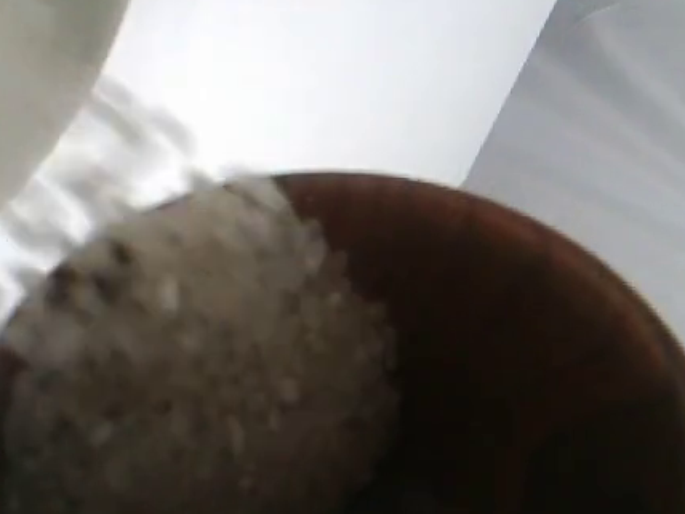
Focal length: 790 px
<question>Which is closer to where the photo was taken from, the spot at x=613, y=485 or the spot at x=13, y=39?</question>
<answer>The spot at x=613, y=485.</answer>
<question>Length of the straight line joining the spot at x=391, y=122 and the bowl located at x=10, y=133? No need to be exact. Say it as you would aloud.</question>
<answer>Thirty-four centimetres.</answer>
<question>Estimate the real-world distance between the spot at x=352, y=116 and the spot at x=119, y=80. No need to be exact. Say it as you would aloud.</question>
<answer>Nineteen centimetres.</answer>
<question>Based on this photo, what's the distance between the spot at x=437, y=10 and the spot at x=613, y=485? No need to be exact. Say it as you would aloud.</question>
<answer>Thirty-six centimetres.</answer>
